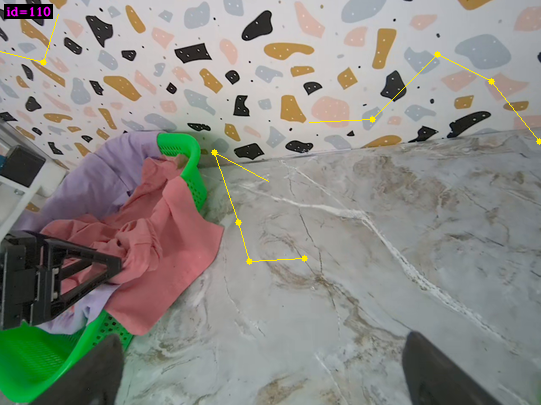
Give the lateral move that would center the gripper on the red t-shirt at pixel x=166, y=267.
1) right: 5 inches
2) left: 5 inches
2)
